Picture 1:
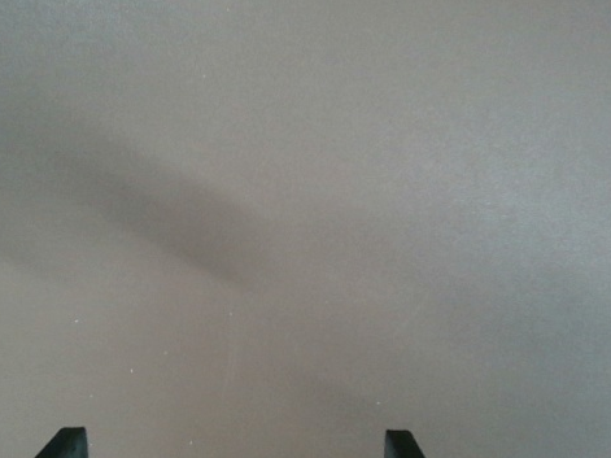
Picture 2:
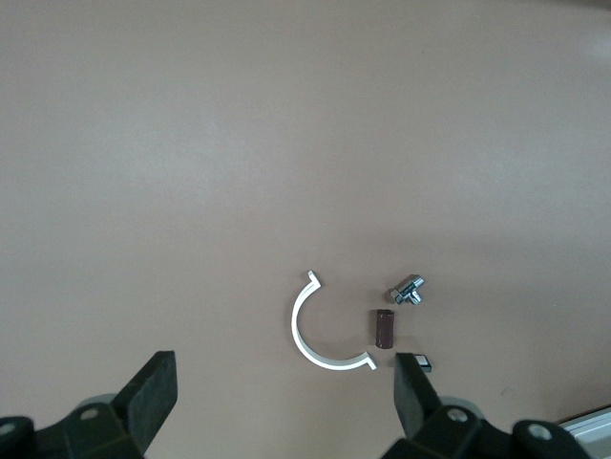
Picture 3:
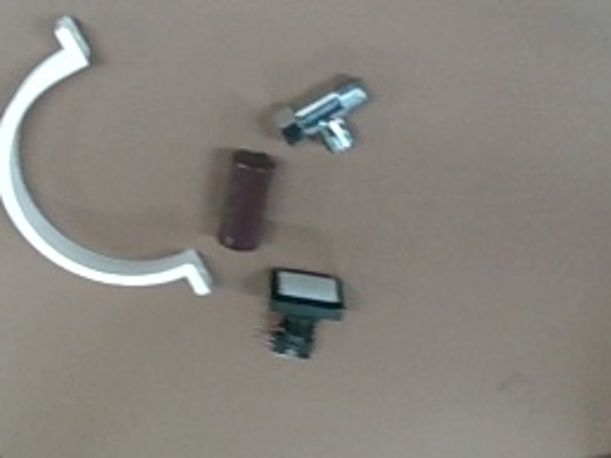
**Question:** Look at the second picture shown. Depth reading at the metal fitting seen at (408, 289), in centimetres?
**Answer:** The depth is 61.8 centimetres.

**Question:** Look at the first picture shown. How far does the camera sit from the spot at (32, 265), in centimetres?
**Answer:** It's roughly 26.4 centimetres from the lens.

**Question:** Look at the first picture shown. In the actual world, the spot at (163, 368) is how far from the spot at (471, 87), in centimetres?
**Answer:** I'd say 22.3 centimetres.

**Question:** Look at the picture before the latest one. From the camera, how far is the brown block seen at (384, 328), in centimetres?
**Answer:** Roughly 61.9 centimetres.

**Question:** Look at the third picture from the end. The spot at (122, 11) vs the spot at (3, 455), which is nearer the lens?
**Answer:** The spot at (122, 11) is nearer.

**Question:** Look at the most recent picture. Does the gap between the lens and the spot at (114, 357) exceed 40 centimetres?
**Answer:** Yes.

